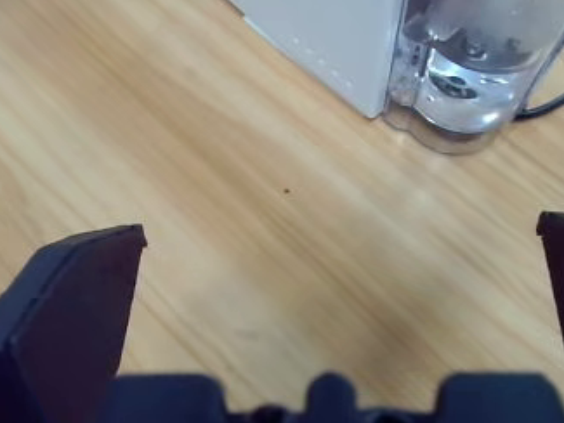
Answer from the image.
(1) What distance separates the spot at pixel 377,181 from the camera? (in mm)
Solution: Around 319 millimetres
(2) distance camera the spot at pixel 9,363
(in mm)
Solution: Around 73 millimetres
(3) What's the camera depth reading for the spot at pixel 125,139? (in mm)
Solution: Around 343 millimetres
(4) distance camera the spot at pixel 351,129
(in mm)
Solution: Around 337 millimetres
(5) Estimate, in the real 3D scene, the distance from the spot at pixel 65,45 to the spot at pixel 9,363. (in mm)
Solution: Around 352 millimetres
(6) What's the 3D distance the spot at pixel 377,181 to the spot at pixel 125,139? (in mm)
Solution: Around 162 millimetres
(7) Quick one: depth of the spot at pixel 65,45? (in mm)
Solution: Around 379 millimetres
(8) how far away is the spot at pixel 216,316 from the camera in this shot
(in mm)
Solution: Around 287 millimetres
